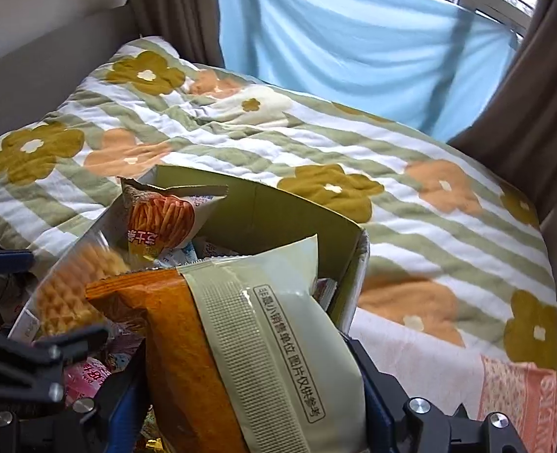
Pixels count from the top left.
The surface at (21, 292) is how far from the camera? 0.865 meters
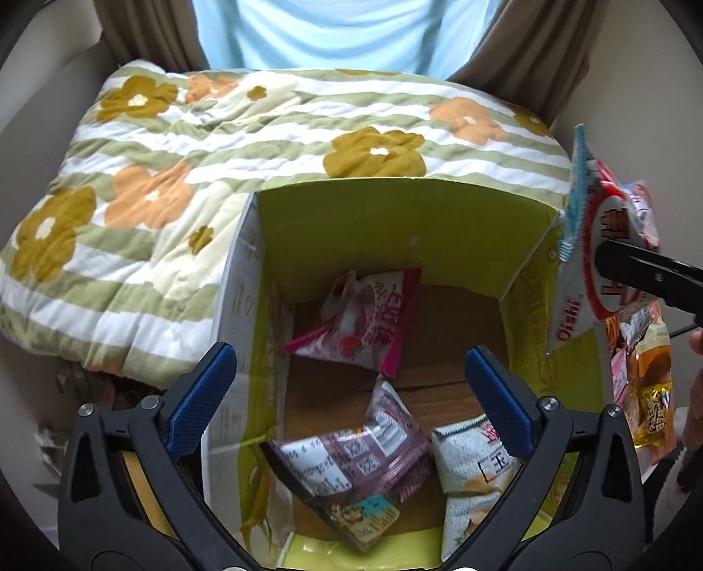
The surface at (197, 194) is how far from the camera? 0.540 meters
